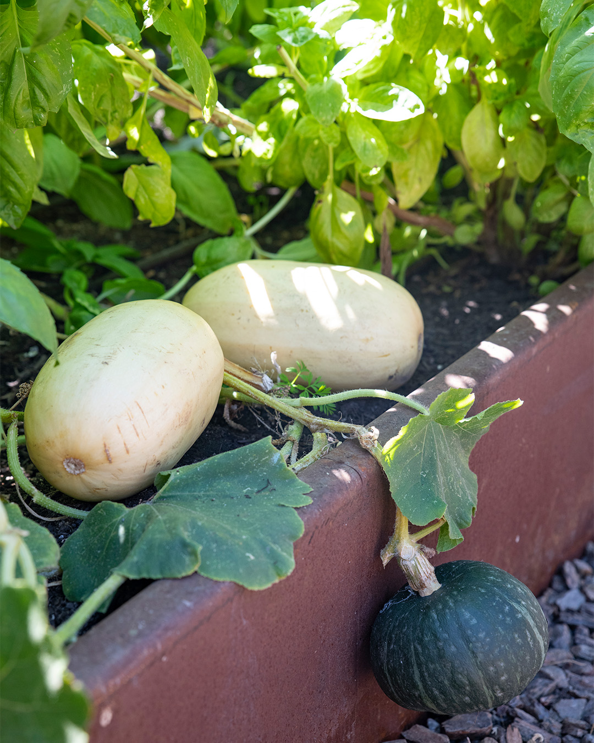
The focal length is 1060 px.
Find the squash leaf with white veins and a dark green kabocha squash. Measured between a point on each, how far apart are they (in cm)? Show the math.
Squash leaf with white veins: at (196, 526), depth: about 86.8 cm
Dark green kabocha squash: at (460, 640), depth: about 94.8 cm
Difference across the image: about 25.5 cm
Depth difference = 94.8 - 86.8 = 8.0 cm
Distance = sqrt(difference across the image^2 + depth difference^2) = sqrt(25.5^2 + 8.0^2) = 26.7 cm
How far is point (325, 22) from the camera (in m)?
1.104
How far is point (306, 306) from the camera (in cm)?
118.0
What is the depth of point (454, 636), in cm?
95.1
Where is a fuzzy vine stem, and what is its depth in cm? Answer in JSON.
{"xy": [29, 484], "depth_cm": 97.3}
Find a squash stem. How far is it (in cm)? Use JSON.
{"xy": [410, 558], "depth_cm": 98.4}
